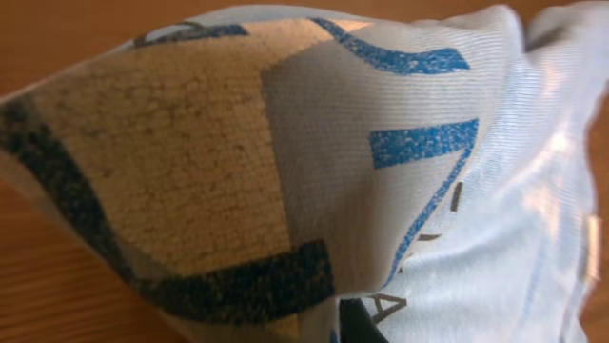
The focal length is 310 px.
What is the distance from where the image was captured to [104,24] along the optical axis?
0.144 meters

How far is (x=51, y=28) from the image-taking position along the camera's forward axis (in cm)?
14.1

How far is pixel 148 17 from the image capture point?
146 mm

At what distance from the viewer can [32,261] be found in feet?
0.448
